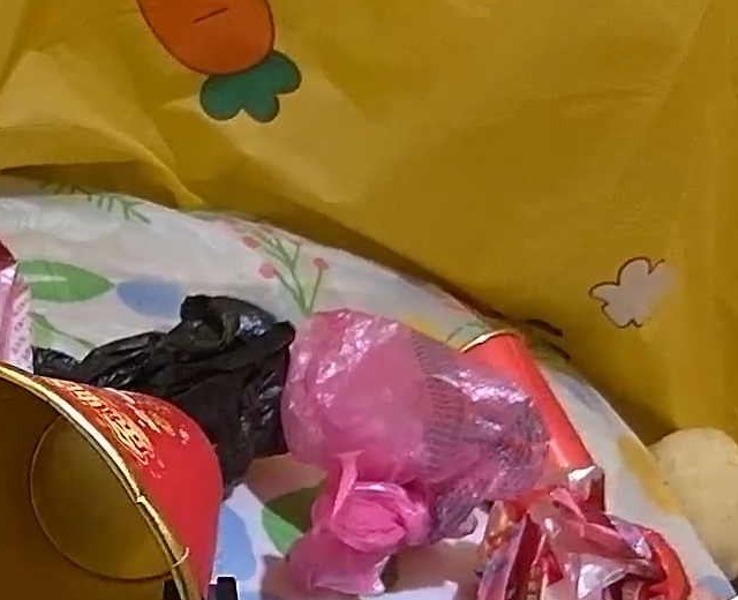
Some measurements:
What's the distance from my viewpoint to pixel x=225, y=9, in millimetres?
432 millimetres
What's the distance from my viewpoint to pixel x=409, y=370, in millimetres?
240 millimetres
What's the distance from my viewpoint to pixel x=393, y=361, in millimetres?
243 millimetres
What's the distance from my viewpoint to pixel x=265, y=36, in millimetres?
448 millimetres
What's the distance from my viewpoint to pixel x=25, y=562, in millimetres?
137 millimetres
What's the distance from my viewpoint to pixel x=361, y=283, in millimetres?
480 millimetres
